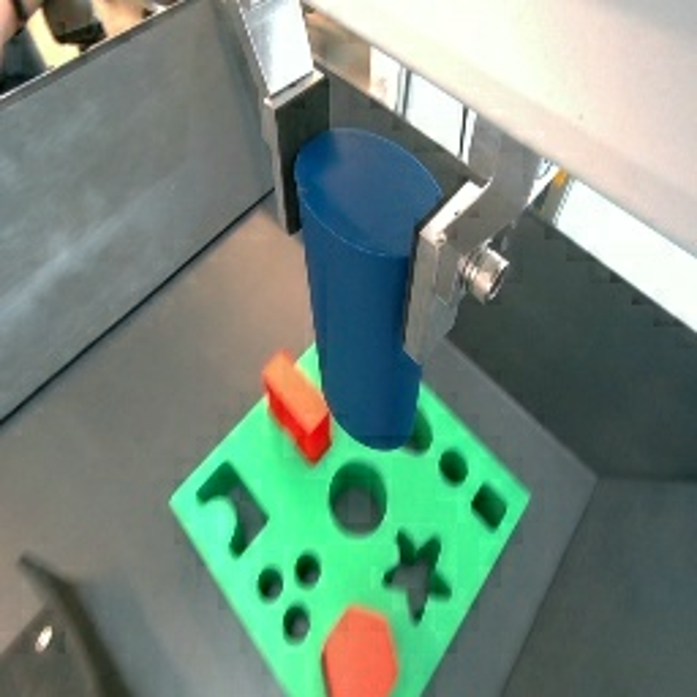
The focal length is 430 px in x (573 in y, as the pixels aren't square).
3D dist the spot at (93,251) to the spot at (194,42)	24.9 cm.
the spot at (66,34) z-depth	79.5 cm.
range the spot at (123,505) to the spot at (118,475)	2.7 cm.
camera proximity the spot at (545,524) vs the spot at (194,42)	The spot at (545,524).
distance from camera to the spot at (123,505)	42.3 cm.
